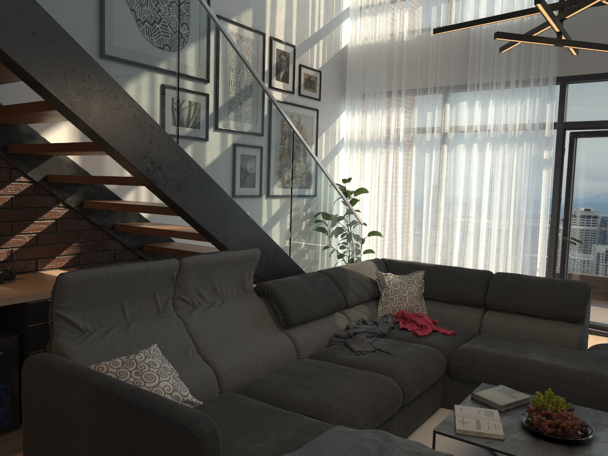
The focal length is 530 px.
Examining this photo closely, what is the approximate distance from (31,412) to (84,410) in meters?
0.39

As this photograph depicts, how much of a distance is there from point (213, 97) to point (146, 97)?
477 millimetres

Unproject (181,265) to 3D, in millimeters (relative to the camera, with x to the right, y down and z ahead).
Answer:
(-628, 193, 2696)

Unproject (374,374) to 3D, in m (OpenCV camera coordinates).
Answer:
(0.36, 0.75, 2.70)

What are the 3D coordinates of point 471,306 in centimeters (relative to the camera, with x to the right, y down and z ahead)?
(124, 58, 391)

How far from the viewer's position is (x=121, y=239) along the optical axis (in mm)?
3956

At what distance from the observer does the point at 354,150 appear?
6.26 m

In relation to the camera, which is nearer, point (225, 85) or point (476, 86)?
point (225, 85)

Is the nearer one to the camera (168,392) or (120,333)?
(168,392)

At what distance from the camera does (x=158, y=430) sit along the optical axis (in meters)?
1.65

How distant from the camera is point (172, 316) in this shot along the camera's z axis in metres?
2.67

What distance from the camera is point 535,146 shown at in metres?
5.09

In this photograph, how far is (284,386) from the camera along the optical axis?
8.31 feet

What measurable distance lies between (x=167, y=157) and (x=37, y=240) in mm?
1321

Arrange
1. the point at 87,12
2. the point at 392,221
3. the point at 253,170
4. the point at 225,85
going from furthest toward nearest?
the point at 392,221, the point at 253,170, the point at 225,85, the point at 87,12

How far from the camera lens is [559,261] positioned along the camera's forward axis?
275 inches

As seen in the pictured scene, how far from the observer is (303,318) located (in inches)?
127

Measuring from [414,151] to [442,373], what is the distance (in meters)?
3.31

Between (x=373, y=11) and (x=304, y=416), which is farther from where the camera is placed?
(x=373, y=11)

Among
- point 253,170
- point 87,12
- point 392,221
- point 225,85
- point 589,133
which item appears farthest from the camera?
point 392,221

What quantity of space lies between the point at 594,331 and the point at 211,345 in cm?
424

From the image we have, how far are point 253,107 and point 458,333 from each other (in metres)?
2.03

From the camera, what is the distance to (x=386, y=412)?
254 centimetres
